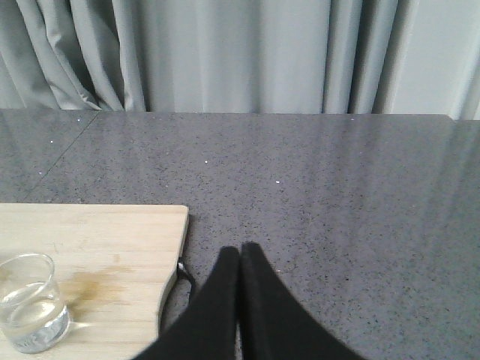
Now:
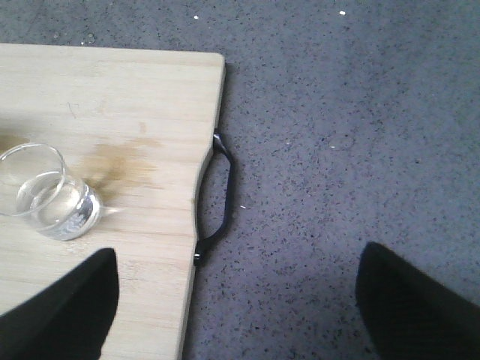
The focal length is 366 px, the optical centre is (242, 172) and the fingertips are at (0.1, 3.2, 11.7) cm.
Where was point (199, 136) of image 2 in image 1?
[165, 262]
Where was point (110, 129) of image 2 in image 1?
[88, 260]
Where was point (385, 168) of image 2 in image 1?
[322, 284]
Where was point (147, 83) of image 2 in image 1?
[124, 226]
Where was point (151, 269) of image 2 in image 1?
out of view
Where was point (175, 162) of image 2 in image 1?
[143, 283]
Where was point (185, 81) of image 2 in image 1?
[156, 224]
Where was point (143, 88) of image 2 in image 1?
[120, 230]
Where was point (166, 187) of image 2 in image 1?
[133, 303]
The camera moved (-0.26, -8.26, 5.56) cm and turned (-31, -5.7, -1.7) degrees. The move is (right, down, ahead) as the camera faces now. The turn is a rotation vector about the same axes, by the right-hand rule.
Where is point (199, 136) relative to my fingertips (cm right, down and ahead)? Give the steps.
Same point in image 1: (165, 262)
Lens distortion: small
Corrected for the turn = (165, 262) rotated by (31, 5.7, 1.7) degrees = (203, 57)
Shift in y = 57 - 136 = -79 px
Pixels from centre = 57 - 172 = -115 px
Depth = (focal length * move down - pixels from centre * move ahead) / shift = (366 * (-8.26) - (-115) * 5.56) / (-79) = (-3023.16 - (-639.4)) / (-79) = -2383.76 / (-79) = 30.2 cm
Right of the camera = (x - centre x) * depth / focal length = (199 - 242) * 30.2 / 366 = -3.5 cm
Down from the camera = (y - centre y) * depth / focal length = (136 - 172) * 30.2 / 366 = -3.0 cm
Offset = (right, down, depth) - fingertips = (-3.5, -3.0, 30.2) - (0.1, 3.2, 11.7) = (-3.6, -6.2, 18.5) cm
Between the fingers? no
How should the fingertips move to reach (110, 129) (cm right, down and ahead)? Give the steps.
Same point in image 1: (88, 260)
Lens distortion: small
Corrected for the turn = (88, 260) rotated by (31, 5.7, 1.7) degrees = (128, 53)
Shift in y = 53 - 129 = -76 px
Pixels from centre = 53 - 172 = -119 px
Depth = (focal length * move down - pixels from centre * move ahead) / shift = (366 * (-8.26) - (-119) * 5.56) / (-76) = (-3023.16 - (-661.64)) / (-76) = -2361.52 / (-76) = 31.1 cm
Right of the camera = (x - centre x) * depth / focal length = (110 - 242) * 31.1 / 366 = -11.2 cm
Down from the camera = (y - centre y) * depth / focal length = (129 - 172) * 31.1 / 366 = -3.7 cm
Offset = (right, down, depth) - fingertips = (-11.2, -3.7, 31.1) - (0.1, 3.2, 11.7) = (-11.3, -6.9, 19.4) cm
Between the fingers? no
